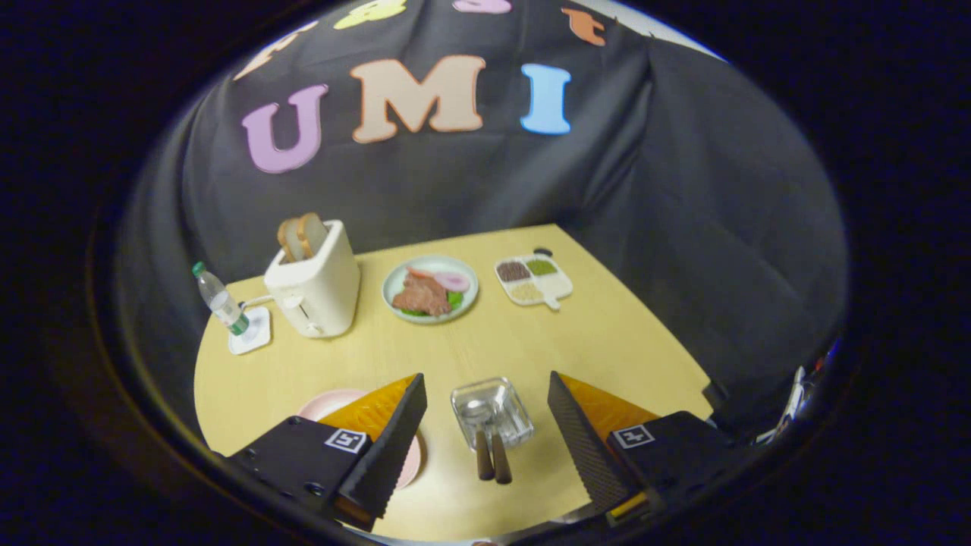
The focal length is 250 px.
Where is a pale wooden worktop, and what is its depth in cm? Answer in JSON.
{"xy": [531, 341], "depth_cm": 45.0}
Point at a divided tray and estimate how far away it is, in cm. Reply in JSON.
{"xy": [533, 280], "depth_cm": 58.1}
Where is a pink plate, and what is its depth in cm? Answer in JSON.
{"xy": [334, 403], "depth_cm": 27.8}
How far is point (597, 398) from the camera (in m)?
0.101
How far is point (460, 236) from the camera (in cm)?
78.7
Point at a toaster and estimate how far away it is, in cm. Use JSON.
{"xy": [315, 284], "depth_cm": 31.7}
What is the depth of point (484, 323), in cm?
48.2
